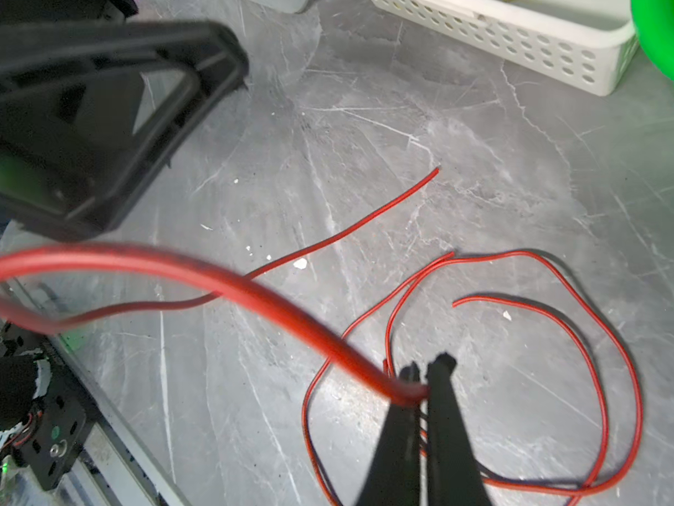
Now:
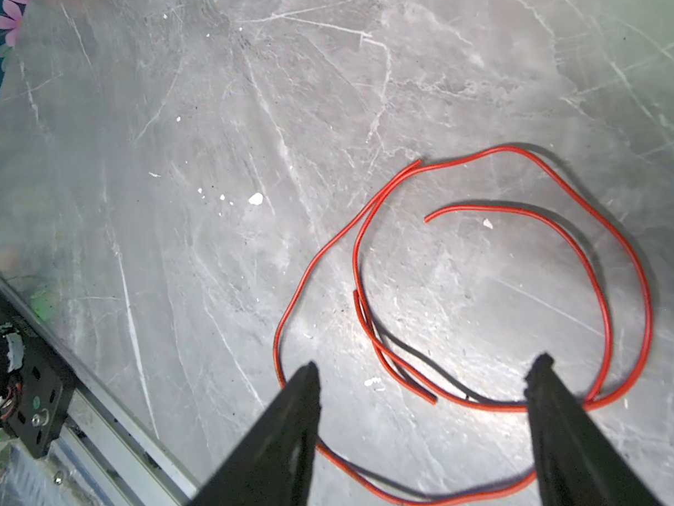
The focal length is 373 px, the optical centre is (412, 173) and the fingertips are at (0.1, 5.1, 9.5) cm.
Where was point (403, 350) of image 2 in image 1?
[424, 420]
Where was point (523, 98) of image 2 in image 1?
[542, 213]
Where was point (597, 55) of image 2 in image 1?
[604, 188]
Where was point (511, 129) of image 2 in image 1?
[531, 237]
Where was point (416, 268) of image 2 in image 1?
[441, 346]
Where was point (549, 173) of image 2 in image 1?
[561, 279]
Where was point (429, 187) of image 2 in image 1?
[458, 276]
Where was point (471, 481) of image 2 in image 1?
out of view
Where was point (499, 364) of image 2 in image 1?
[509, 444]
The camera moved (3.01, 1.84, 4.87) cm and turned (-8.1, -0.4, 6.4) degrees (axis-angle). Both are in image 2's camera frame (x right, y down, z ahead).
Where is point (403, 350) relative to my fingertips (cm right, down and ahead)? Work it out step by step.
In image 1: (424, 420)
Lens distortion: small
With the camera's turn undone = (424, 420) rotated by (8.1, 0.4, -6.4) degrees = (448, 348)
Parallax in x = 448 - 403 = 45 px
Pixels from centre = 448 - 412 = 36 px
Depth = (focal length × move right - pixels from centre × move ahead) / parallax = (373 × 3.01 - 36 × 4.87) / 45 = (1122.73 - 175.32) / 45 = 947.41 / 45 = 21.1 cm
Right of the camera ≈ -0.5 cm
Down from the camera ≈ 9.3 cm
Offset = (right, down, depth) - fingertips = (-0.5, 9.3, 21.1) - (0.1, 5.1, 9.5) = (-0.6, 4.2, 11.6) cm
Between the fingers? no
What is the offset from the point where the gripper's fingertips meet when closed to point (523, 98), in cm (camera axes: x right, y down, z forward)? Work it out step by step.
In image 1: (542, 213)
Lens distortion: small, but non-square pixels can throw off triangulation
Depth by eye ≈ 21.2 cm
Right of the camera ≈ 6.3 cm
Down from the camera ≈ -4.0 cm
Offset = (right, down, depth) - fingertips = (6.3, -4.0, 21.2) - (0.1, 5.1, 9.5) = (6.2, -9.1, 11.7) cm
Between the fingers? no
